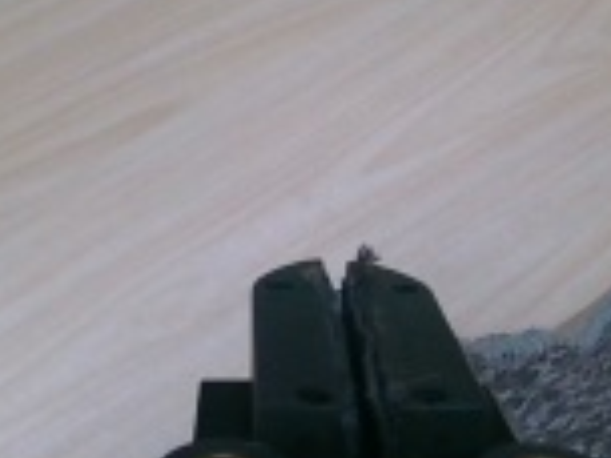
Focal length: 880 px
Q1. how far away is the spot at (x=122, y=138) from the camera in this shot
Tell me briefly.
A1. The estimated depth of the spot at (x=122, y=138) from the camera is 0.282 meters.

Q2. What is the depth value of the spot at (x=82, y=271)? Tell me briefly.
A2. The z-distance from the camera to the spot at (x=82, y=271) is 0.258 meters.

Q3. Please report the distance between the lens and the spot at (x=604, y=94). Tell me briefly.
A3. Seen from the camera, the spot at (x=604, y=94) lies at a depth of 0.291 meters.

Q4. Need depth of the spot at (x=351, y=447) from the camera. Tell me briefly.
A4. In this image, the depth of the spot at (x=351, y=447) is roughly 0.084 meters.

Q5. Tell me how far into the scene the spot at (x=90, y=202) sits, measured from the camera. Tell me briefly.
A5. The distance between the lens and the spot at (x=90, y=202) is 0.270 meters.

